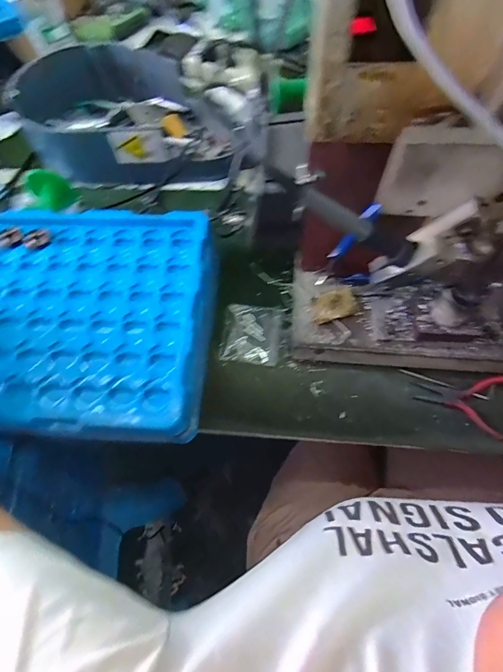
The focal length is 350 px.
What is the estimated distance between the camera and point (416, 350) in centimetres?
38.0

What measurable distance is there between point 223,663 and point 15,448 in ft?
1.15

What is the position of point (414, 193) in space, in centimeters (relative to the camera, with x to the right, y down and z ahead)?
(11.6, -10.1, 24.7)

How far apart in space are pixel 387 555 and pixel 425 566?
26 mm

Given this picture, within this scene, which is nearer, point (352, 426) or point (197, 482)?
point (352, 426)

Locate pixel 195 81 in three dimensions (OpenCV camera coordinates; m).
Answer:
(-0.098, -0.442, 0.605)

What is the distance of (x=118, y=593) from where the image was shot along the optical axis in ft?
0.73

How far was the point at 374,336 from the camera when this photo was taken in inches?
14.71

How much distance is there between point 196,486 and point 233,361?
734 mm

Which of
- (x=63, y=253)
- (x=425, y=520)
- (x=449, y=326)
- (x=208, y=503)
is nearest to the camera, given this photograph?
(x=425, y=520)

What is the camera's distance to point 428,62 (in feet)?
0.54

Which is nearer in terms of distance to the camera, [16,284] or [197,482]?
[16,284]

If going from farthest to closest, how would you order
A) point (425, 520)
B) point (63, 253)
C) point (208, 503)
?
point (208, 503)
point (63, 253)
point (425, 520)

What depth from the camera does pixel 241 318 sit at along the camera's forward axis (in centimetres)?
45.2

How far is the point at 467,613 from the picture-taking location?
0.21 m

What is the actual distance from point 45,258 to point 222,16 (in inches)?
26.69

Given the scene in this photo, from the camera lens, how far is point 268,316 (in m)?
0.45

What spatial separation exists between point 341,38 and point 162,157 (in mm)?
355

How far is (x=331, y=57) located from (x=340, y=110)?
3.7 cm

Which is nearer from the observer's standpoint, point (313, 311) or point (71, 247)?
point (313, 311)

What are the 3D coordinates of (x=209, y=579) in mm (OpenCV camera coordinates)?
(-117, 673, 961)

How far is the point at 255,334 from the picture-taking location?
0.44 m

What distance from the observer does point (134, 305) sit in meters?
0.41
